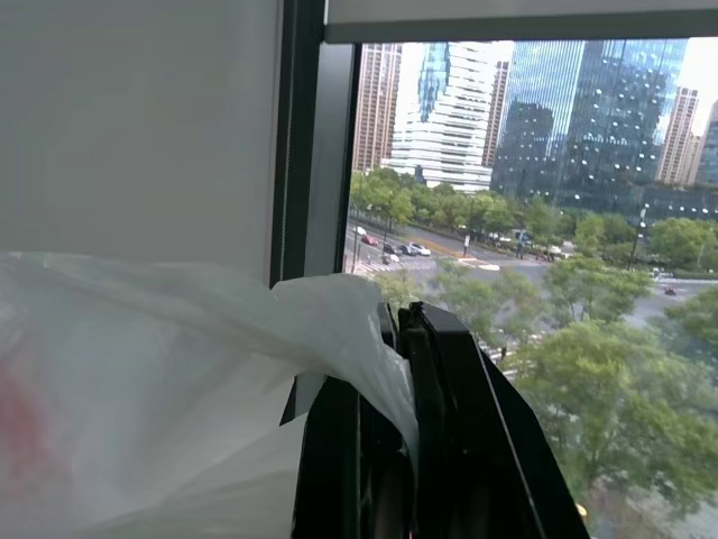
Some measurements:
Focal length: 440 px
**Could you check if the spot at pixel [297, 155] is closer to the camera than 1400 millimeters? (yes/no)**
yes

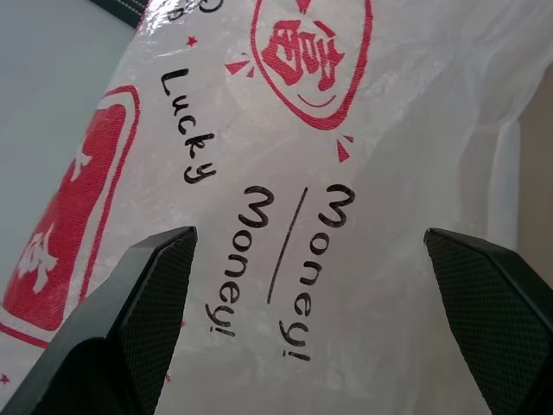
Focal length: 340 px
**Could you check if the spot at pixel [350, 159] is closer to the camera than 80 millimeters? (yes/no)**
no

